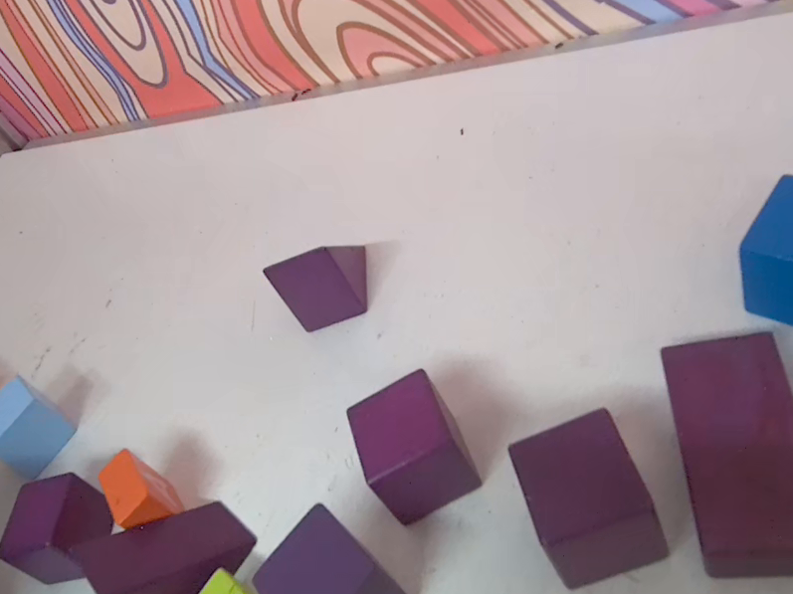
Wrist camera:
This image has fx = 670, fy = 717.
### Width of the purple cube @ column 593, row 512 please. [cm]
3

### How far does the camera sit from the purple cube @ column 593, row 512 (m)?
0.17

